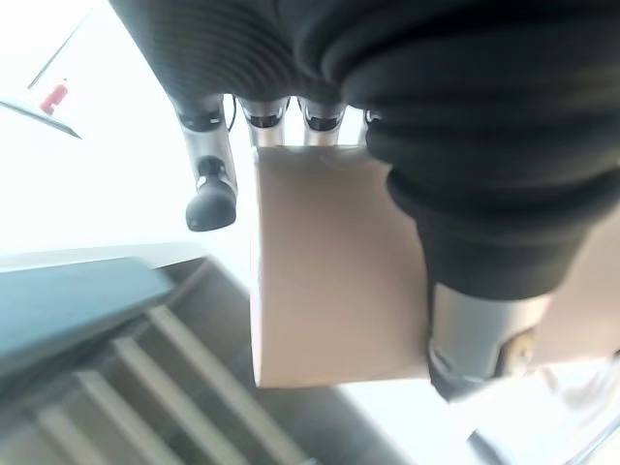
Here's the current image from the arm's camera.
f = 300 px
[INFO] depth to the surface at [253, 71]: 3.3 inches.
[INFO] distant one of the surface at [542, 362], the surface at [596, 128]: The surface at [542, 362].
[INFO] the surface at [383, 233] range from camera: 3.3 inches.
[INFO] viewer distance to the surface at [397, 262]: 3.3 inches.
